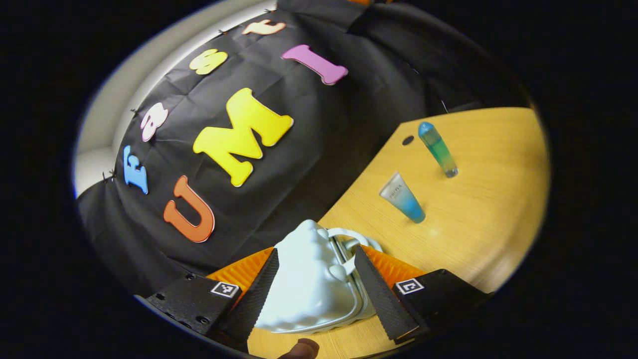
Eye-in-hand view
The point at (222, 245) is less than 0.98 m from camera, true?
Yes

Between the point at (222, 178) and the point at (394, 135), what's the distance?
The distance is about 0.728 m.

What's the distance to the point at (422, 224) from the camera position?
About 0.268 m.

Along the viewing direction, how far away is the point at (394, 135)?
Depth: 0.607 m.

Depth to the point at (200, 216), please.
Approximately 0.526 m.

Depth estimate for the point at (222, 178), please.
0.525 m, roughly.

